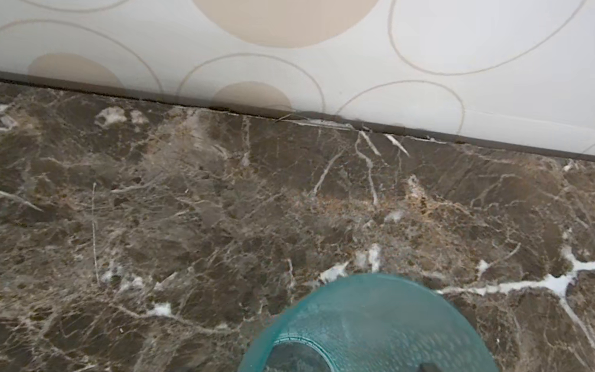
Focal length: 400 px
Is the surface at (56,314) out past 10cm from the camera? yep
